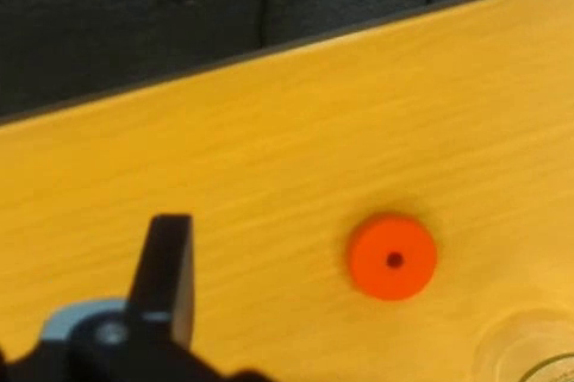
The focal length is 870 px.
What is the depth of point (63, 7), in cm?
138.2
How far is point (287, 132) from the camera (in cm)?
35.7
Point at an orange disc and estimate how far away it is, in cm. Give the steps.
Location: (391, 248)
Opposite edges: (348, 257), (436, 257)
Apparent span = 436 − 348 = 88 px
True span ≈ 3.7 cm
Depth = focal length × true span / apparent span = 870 × 3.7 / 88 = 36.6 cm
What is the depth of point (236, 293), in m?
0.37
